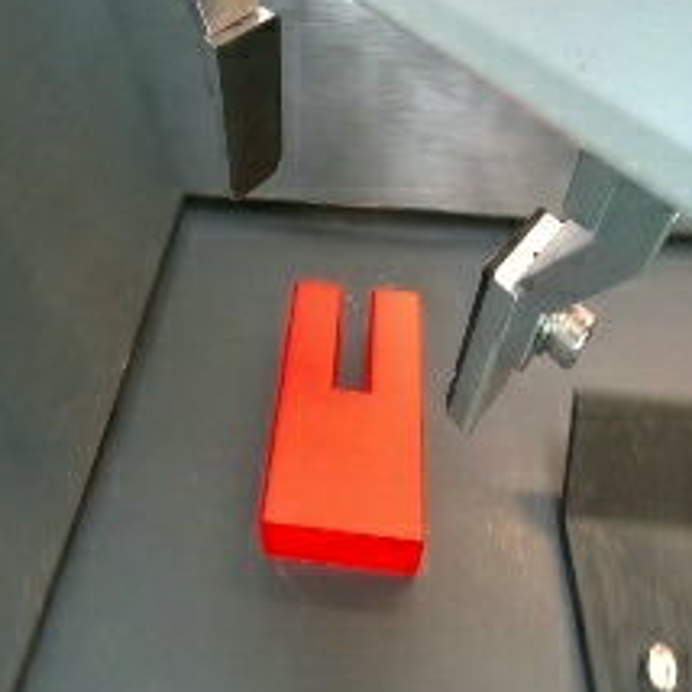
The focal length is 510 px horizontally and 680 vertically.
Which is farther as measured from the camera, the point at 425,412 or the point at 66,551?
the point at 425,412

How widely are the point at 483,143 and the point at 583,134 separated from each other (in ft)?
0.845

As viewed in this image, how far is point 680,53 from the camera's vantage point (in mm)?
58

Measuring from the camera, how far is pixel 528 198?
1.018 ft

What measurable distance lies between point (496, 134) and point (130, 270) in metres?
0.217

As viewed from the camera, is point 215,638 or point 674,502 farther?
point 674,502

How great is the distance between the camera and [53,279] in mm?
223

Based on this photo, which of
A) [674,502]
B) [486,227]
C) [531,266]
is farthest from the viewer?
[486,227]

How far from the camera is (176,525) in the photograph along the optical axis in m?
0.211

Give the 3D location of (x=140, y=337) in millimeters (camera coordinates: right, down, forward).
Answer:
(-109, -3, 262)

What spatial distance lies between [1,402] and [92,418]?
0.123 feet

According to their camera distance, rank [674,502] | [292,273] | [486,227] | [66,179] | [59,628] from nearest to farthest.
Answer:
[59,628], [674,502], [66,179], [292,273], [486,227]

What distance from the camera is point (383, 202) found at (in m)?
0.311

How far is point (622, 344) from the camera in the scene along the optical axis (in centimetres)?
27.7

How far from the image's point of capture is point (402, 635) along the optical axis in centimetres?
19.3

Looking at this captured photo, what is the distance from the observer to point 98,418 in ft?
0.730

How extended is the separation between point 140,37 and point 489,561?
0.969 ft

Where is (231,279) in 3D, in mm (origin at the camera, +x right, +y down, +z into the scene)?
(-66, -28, 288)

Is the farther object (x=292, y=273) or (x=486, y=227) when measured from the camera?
(x=486, y=227)

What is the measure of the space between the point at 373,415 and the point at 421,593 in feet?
0.188

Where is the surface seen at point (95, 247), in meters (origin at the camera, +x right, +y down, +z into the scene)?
(-0.125, -0.037, 0.247)

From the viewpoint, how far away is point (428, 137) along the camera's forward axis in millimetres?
309

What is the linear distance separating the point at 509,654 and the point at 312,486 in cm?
8.9
